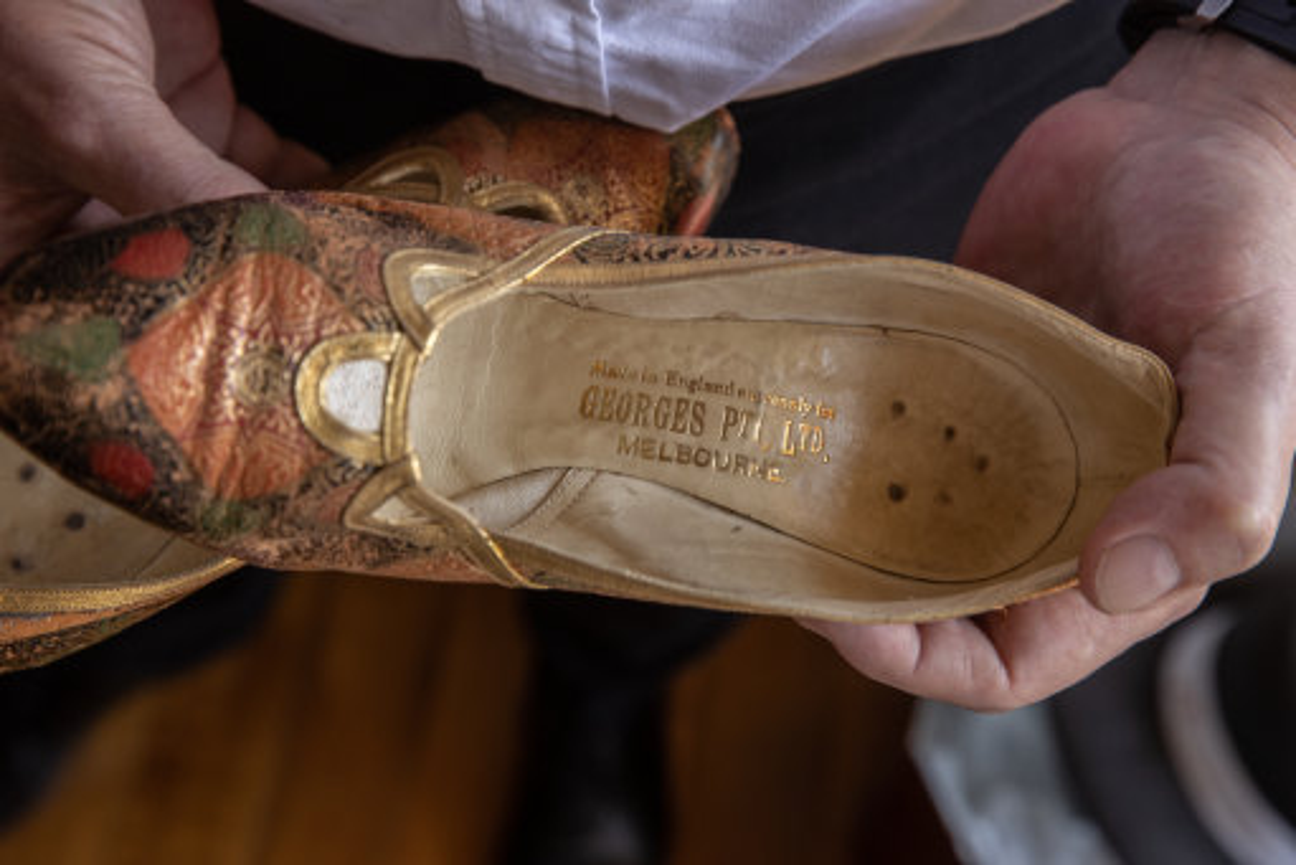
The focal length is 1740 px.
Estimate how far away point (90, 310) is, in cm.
30.1
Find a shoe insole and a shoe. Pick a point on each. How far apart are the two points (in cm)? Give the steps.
Shoe insole: at (759, 427), depth ≈ 36.4 cm
Shoe: at (559, 168), depth ≈ 39.0 cm
Difference in the image plane ≈ 7.2 cm
Depth difference = 39.0 - 36.4 = 2.6 cm
Total distance = √(difference in the image plane² + depth difference²) = √(7.2² + 2.6²) = 7.7 cm
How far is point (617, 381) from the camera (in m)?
0.37
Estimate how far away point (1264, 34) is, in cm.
35.5
